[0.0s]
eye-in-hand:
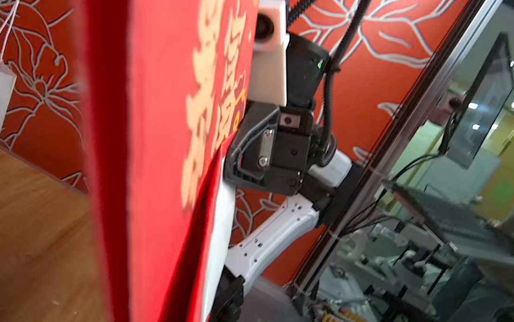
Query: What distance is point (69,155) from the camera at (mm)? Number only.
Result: 799
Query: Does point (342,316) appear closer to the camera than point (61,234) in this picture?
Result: nope
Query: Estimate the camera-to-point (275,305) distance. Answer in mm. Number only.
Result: 810
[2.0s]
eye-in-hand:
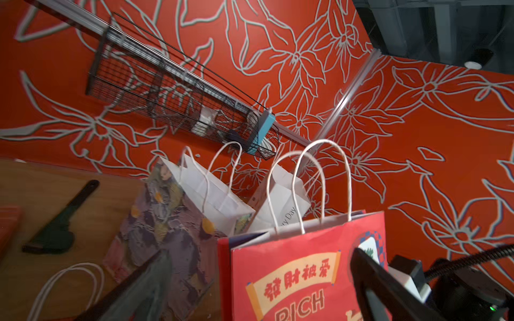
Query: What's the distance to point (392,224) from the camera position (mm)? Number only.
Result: 707
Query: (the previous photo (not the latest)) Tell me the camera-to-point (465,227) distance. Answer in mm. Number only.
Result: 771
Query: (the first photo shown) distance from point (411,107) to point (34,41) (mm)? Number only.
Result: 917
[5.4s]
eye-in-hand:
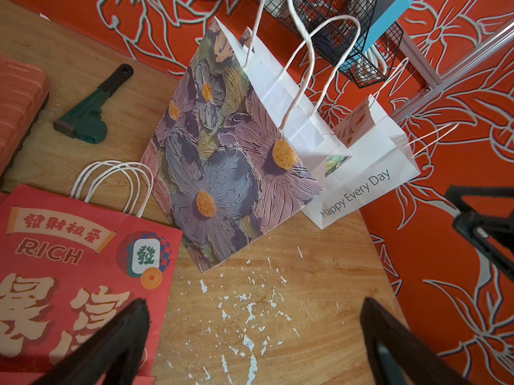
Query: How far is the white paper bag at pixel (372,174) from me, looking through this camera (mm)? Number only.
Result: 490
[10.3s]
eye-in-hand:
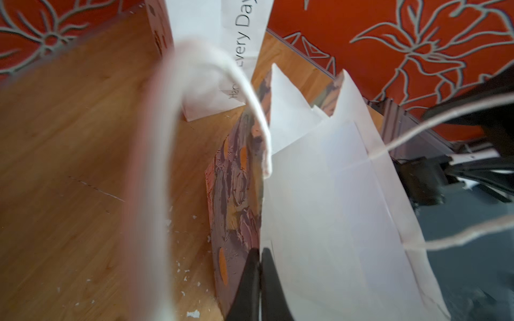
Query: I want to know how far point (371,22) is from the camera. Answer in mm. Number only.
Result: 486
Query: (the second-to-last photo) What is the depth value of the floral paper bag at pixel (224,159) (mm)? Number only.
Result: 254
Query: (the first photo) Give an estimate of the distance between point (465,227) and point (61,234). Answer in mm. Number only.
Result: 841
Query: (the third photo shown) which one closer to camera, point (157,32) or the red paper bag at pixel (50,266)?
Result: red paper bag at pixel (50,266)
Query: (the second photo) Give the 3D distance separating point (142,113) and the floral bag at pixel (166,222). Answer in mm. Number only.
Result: 387
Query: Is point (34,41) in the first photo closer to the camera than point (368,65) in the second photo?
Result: yep
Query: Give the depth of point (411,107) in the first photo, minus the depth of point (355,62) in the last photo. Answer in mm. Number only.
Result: 192
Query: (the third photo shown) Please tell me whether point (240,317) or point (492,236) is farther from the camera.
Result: point (240,317)
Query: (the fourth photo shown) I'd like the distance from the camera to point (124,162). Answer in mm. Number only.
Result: 325
